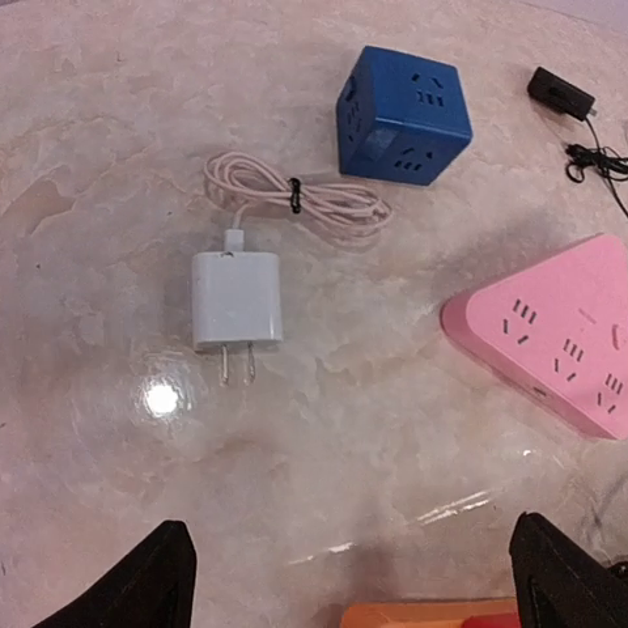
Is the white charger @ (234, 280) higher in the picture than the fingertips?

yes

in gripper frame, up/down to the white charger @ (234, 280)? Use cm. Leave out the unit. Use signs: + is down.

-1.0

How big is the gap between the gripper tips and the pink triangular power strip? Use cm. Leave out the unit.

19.8

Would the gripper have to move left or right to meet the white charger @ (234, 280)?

left

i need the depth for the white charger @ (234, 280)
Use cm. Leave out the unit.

20.6

